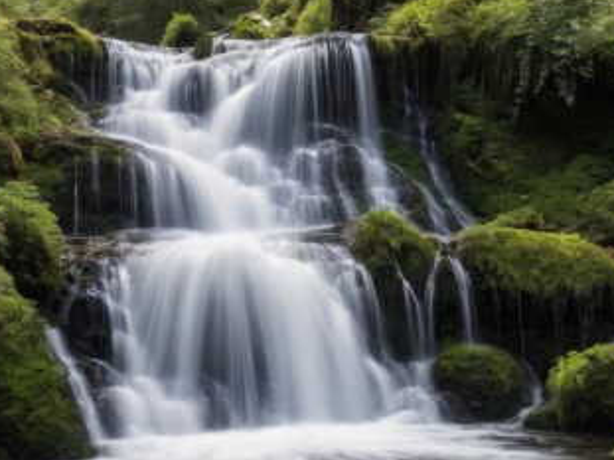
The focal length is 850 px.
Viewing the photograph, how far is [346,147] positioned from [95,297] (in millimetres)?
8520

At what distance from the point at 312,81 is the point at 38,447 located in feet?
41.8

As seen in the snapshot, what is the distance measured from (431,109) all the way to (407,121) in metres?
0.67

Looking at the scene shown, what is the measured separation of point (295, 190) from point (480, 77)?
5485 millimetres

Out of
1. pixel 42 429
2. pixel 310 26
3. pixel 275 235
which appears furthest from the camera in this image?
pixel 310 26

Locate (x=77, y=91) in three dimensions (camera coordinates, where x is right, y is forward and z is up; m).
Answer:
(-5.63, 22.23, 3.41)

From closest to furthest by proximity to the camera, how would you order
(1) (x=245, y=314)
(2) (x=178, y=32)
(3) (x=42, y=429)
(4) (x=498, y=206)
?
(3) (x=42, y=429) < (1) (x=245, y=314) < (4) (x=498, y=206) < (2) (x=178, y=32)

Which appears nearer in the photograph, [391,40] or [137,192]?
[137,192]

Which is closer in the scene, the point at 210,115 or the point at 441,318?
the point at 441,318

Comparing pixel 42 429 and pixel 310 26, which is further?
pixel 310 26

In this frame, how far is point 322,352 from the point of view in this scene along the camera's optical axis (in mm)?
12242

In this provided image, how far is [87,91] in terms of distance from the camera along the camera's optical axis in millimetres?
22425

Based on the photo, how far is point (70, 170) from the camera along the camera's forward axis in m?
16.1

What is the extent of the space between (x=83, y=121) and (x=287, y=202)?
580 centimetres

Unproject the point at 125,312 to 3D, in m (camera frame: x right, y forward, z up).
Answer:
(-2.50, 12.25, -1.16)

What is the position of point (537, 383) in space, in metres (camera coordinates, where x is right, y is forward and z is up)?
(3.46, 12.46, -2.31)

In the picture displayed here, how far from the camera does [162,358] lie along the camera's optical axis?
11.9 meters

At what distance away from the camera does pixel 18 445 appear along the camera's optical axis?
9.51 meters

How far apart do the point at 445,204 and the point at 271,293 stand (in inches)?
275

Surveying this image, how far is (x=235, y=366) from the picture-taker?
11966 mm

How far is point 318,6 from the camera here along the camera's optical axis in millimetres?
26277

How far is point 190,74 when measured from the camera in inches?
881

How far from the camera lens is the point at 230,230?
16768 millimetres
